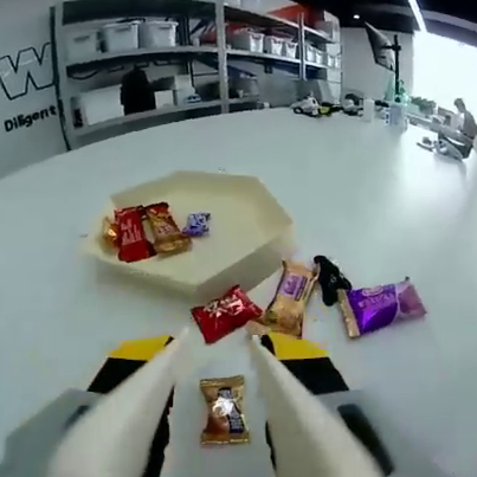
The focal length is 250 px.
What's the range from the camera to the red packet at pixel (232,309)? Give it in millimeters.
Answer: 168 millimeters
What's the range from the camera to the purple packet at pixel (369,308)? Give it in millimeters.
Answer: 150 millimeters
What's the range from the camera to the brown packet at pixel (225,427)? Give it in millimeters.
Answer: 100 millimeters
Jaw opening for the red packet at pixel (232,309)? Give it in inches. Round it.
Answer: 1 inch
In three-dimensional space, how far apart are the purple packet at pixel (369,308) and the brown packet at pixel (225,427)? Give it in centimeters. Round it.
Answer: 13 centimeters
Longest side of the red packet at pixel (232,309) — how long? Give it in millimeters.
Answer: 41 millimeters
